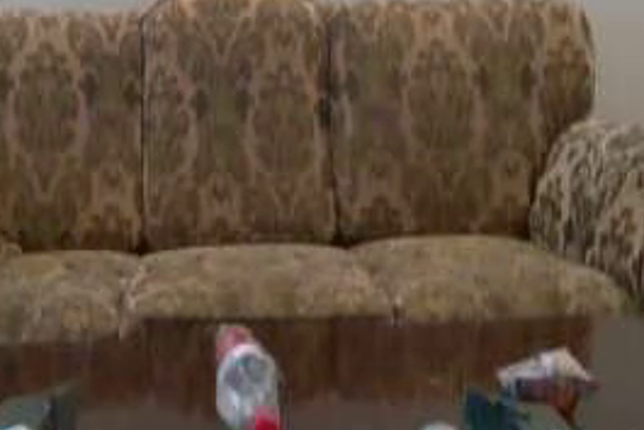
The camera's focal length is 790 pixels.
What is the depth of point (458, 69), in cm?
222.4
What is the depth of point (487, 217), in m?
2.177
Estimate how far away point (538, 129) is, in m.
2.208
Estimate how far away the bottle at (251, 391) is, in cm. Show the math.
Real size ≈ 6.9 cm
Opposite edges: (217, 391), (278, 391)
Size in pixels = 278 - 217 = 61 px
Distance = focal length * real size / size in pixels = 790 * 6.9 / 61 = 89.4 cm
